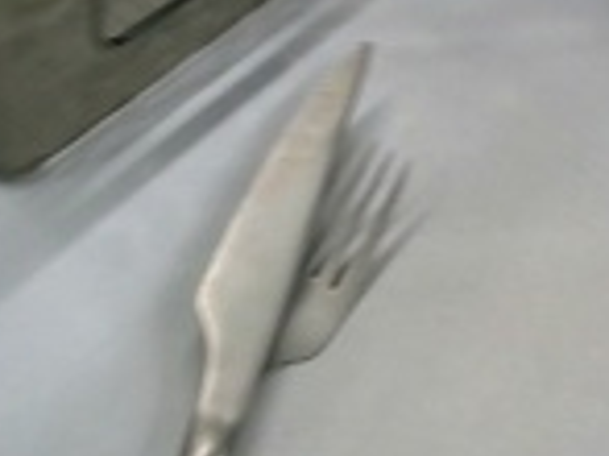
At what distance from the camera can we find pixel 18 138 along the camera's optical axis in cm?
23.3

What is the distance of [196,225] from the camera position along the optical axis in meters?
0.250

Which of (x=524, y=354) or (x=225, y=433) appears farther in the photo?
(x=524, y=354)

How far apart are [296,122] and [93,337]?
79 mm

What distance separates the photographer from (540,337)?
249 millimetres

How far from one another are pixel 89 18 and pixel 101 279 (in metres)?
0.068

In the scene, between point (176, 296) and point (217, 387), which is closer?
point (217, 387)

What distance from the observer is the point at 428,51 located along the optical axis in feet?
1.000

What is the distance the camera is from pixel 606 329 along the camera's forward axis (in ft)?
0.833

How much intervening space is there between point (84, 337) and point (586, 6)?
0.221 m

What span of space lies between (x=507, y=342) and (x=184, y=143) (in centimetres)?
10.6

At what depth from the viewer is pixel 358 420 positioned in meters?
0.226

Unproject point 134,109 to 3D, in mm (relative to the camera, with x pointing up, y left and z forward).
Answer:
(36, 52, 268)

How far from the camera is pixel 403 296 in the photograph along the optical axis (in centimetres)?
24.9

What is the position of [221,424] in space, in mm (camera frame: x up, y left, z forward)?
(-44, 19, 206)

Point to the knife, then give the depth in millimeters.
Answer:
(271, 242), 229 millimeters

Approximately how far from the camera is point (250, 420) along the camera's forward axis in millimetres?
222

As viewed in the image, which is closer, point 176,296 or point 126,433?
point 126,433
